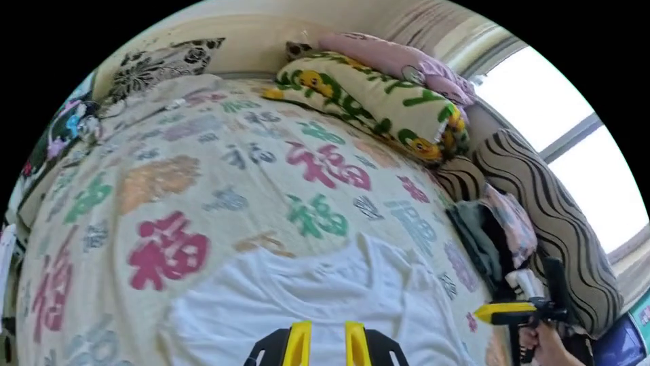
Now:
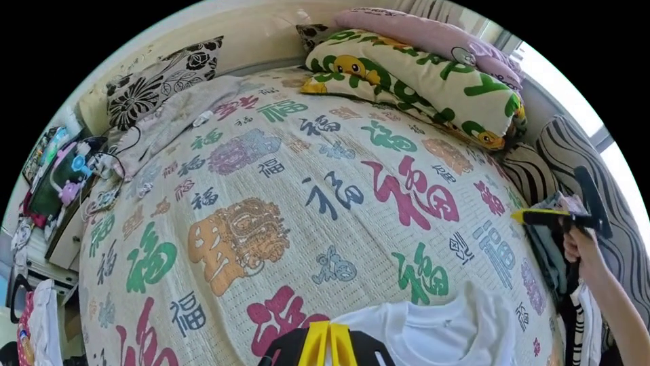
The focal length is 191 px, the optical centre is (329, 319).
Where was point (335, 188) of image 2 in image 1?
[251, 151]
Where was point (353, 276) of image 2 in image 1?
[243, 207]
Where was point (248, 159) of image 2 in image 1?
[193, 132]
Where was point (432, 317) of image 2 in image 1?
[323, 251]
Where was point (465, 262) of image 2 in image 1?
[372, 219]
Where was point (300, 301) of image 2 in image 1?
[186, 222]
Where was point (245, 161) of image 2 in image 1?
[190, 133]
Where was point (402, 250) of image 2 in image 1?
[298, 195]
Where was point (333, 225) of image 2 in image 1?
[238, 172]
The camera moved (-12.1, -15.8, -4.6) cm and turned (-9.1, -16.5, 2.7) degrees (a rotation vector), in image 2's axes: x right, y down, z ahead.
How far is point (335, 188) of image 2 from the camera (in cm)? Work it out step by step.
Same point in image 1: (251, 151)
Lens distortion: too large to triangulate
Depth ≈ 34.3 cm
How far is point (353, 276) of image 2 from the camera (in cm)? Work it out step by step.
Same point in image 1: (243, 207)
Lens distortion: too large to triangulate
Depth ≈ 32.2 cm
